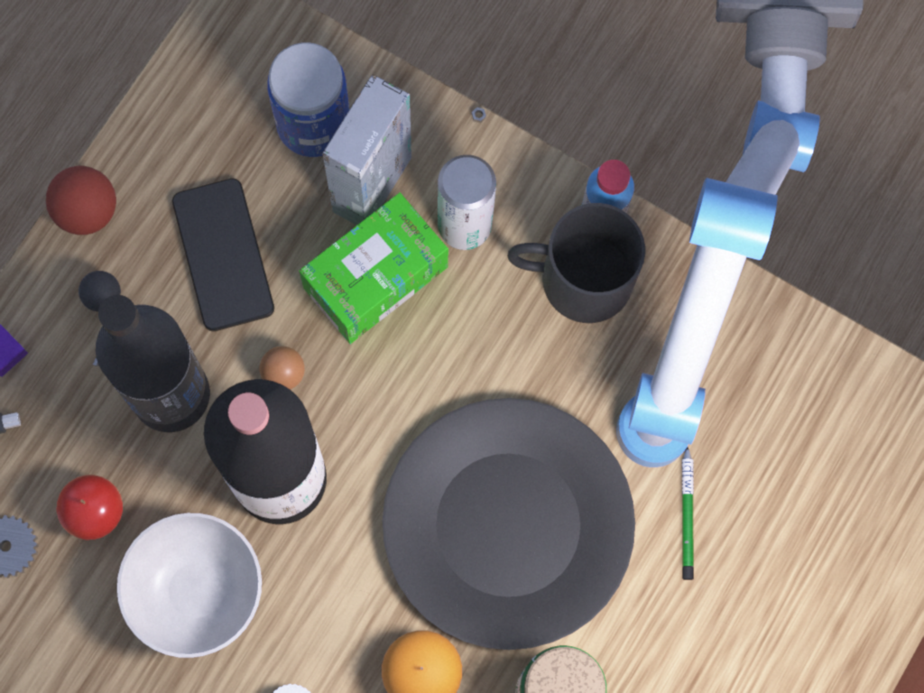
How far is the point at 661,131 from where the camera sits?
248.2 centimetres

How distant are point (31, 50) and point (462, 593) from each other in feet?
3.926

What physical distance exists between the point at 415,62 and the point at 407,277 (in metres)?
0.875

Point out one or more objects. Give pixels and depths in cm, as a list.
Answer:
- box (374, 268): 169.0 cm
- mug (587, 262): 175.9 cm

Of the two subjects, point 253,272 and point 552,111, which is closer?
point 253,272

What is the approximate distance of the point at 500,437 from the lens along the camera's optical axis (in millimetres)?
1711

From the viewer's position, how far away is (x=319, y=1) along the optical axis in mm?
2519

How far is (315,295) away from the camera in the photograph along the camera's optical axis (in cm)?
171.1

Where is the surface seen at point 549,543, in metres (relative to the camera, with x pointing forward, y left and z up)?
(1.693, -0.083, -0.185)

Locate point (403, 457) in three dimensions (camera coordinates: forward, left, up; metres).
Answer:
(1.693, 0.055, -0.105)

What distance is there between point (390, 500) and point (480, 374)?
153mm

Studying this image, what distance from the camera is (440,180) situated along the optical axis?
64.63 inches

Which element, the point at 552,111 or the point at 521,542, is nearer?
the point at 521,542

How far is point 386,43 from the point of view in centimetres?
250.6

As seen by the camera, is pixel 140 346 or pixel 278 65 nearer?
pixel 140 346

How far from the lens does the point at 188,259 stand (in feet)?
5.739

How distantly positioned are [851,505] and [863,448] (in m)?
0.057

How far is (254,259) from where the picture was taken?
5.742 feet
